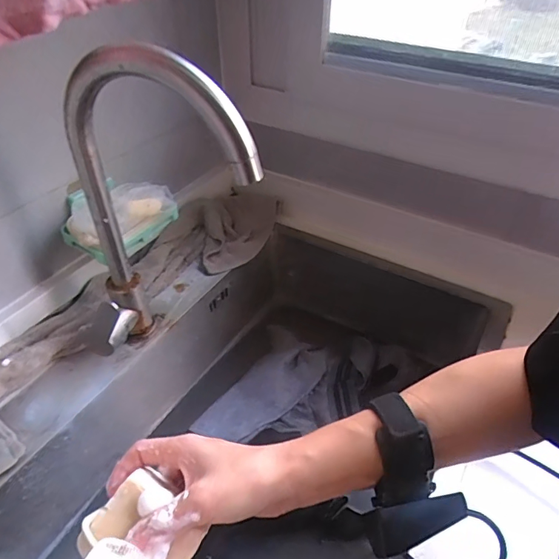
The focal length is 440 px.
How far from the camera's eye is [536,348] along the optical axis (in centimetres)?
31.3

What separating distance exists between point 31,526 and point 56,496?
3.5cm

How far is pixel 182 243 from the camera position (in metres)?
0.671

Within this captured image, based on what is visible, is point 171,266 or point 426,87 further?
point 171,266

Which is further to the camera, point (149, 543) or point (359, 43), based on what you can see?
point (359, 43)

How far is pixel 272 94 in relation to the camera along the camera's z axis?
0.659 metres

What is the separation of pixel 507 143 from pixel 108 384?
1.773ft

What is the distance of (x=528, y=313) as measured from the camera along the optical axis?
0.581 meters

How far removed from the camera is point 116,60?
31.7cm

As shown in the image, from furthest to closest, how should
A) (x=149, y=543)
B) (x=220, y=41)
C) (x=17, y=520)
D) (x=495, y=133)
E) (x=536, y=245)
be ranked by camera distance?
(x=220, y=41) > (x=536, y=245) > (x=495, y=133) > (x=17, y=520) > (x=149, y=543)

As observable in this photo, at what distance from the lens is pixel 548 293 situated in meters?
0.586

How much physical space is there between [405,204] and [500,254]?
0.150 meters

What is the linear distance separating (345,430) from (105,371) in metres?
0.329

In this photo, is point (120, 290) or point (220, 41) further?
point (220, 41)

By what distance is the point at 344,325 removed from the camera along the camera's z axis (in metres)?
0.759

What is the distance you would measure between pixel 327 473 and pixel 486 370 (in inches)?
5.38

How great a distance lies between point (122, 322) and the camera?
504 millimetres

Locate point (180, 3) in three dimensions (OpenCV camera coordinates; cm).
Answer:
(-13.3, -37.0, 59.1)

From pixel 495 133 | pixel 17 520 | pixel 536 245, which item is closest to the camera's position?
pixel 17 520

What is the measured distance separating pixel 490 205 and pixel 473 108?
13.2cm

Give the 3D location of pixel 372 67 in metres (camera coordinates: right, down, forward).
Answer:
(0.118, -0.269, 0.558)

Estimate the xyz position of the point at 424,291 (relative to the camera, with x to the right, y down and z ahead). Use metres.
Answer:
(0.208, 0.017, 0.634)

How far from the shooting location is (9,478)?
427 mm
